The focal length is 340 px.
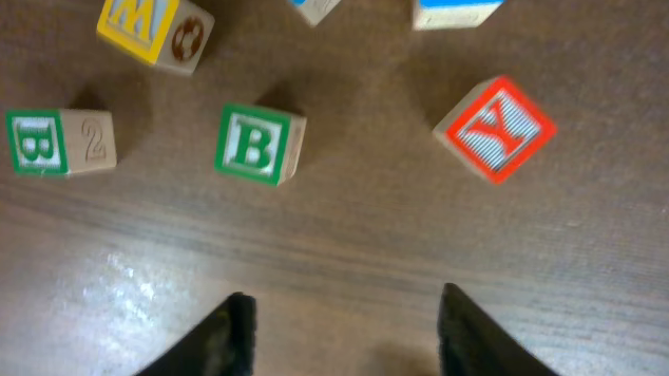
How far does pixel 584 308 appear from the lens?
0.168 meters

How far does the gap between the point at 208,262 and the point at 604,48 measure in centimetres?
21.9

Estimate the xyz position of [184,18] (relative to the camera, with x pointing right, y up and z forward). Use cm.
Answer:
(-6.5, 7.3, 14.6)

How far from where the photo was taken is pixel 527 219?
0.538 ft

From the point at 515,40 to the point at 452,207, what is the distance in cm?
8.0

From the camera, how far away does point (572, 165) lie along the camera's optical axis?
0.514 ft

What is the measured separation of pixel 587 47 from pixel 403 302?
14.6cm

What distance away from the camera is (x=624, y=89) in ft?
0.486

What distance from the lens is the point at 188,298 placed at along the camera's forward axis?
0.200m

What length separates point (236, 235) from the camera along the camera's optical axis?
7.39 inches

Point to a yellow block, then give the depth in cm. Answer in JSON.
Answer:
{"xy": [156, 29], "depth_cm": 14.1}

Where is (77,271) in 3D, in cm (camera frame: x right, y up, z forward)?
(-15.7, -5.1, 20.8)

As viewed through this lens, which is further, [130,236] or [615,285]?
[130,236]

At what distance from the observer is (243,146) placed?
0.146 metres

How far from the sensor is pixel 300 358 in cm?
19.7

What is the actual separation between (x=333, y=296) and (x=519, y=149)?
0.117 meters

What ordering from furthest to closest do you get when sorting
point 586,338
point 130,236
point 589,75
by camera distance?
point 130,236, point 586,338, point 589,75

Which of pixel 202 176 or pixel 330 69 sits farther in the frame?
pixel 202 176
